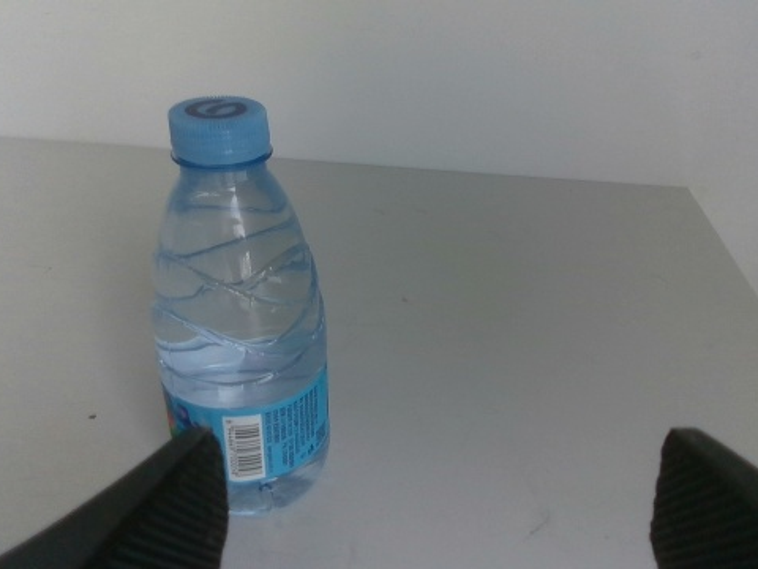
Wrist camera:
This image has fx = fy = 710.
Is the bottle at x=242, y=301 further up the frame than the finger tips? Yes.
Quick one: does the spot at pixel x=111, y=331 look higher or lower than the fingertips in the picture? Higher.
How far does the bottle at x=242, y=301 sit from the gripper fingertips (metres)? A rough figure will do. Approximately 0.14 m.
